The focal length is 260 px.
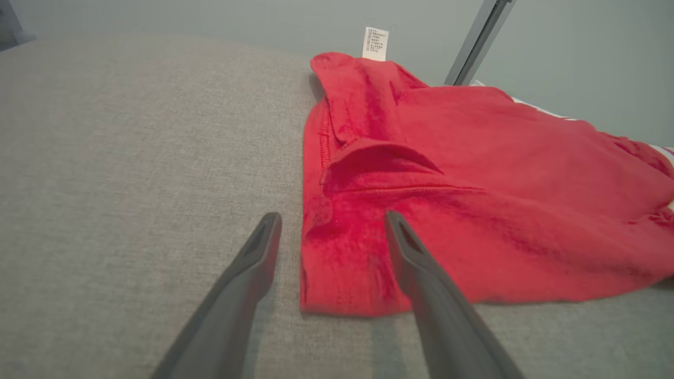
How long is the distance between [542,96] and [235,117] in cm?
83.6

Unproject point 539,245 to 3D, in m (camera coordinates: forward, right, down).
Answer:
(0.139, 0.113, 0.025)

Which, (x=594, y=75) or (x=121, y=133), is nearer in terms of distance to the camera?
(x=121, y=133)

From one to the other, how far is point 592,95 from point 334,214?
3.087 feet

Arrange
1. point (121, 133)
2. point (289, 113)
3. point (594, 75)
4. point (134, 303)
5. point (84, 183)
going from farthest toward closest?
point (594, 75)
point (289, 113)
point (121, 133)
point (84, 183)
point (134, 303)

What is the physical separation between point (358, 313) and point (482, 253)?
0.244 ft

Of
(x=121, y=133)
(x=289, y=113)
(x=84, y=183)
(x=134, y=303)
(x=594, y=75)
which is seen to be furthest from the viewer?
(x=594, y=75)

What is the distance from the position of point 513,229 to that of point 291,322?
127mm

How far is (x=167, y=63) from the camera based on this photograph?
0.230 meters

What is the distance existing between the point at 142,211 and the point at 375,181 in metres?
0.117

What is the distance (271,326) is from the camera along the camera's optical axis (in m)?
0.102

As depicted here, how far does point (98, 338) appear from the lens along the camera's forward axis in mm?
88

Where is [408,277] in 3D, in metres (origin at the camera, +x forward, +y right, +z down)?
(0.081, 0.023, 0.024)

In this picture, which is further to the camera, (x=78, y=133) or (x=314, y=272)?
(x=78, y=133)

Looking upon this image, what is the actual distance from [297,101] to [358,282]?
0.165m

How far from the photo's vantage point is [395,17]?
541mm

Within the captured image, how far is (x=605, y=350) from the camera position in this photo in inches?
5.02

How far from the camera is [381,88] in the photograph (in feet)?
0.674

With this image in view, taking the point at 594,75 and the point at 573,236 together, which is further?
the point at 594,75

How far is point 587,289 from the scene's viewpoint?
0.142 metres

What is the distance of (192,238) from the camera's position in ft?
0.387

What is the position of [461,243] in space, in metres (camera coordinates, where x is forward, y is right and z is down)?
(0.134, 0.065, 0.023)

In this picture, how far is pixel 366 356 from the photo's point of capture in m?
0.104
